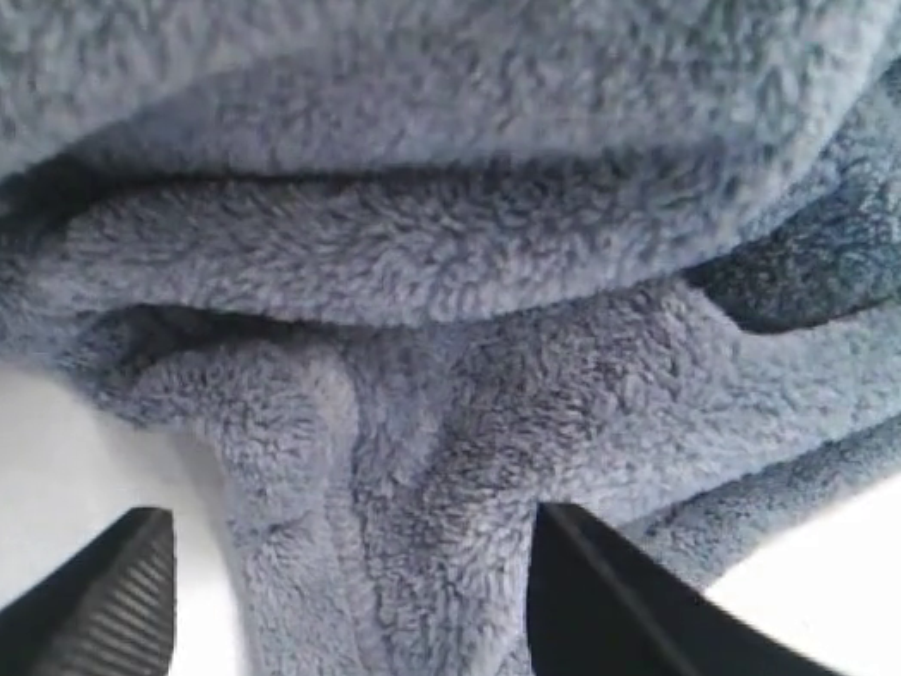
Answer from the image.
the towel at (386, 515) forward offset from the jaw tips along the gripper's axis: 3 cm
